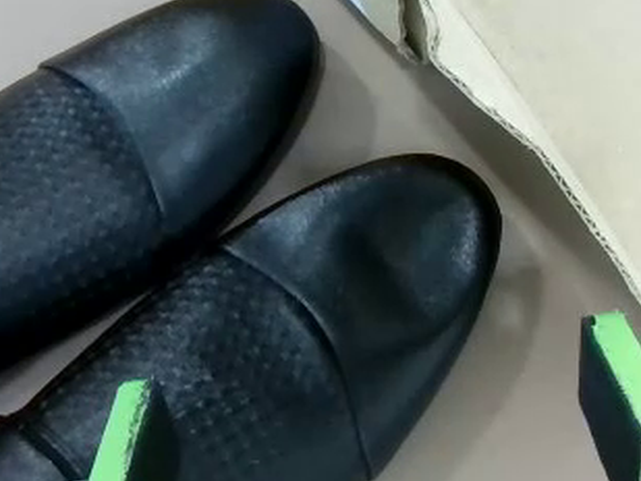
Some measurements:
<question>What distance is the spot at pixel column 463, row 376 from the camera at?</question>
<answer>245 mm.</answer>
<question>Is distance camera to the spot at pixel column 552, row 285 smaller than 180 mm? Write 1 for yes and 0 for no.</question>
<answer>0</answer>
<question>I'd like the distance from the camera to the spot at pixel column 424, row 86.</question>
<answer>245 mm.</answer>
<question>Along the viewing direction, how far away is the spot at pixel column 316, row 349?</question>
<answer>211 mm.</answer>
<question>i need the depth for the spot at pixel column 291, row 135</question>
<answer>238 mm.</answer>
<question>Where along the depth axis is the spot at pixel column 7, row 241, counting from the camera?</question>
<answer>200 mm.</answer>
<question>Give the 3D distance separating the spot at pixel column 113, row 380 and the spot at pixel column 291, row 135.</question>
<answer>94 mm.</answer>
